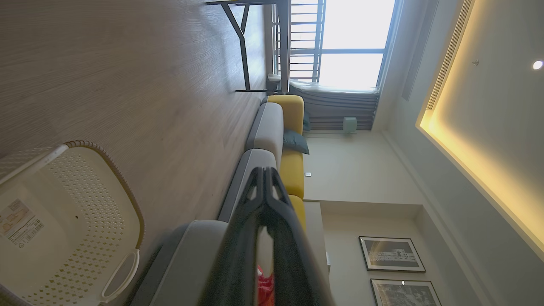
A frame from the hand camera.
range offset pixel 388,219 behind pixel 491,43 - 81 cm.
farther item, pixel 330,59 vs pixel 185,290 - Pixel 330,59.
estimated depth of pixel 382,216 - 261 cm.
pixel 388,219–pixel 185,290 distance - 272 cm.
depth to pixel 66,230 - 44 cm.
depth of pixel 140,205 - 69 cm.
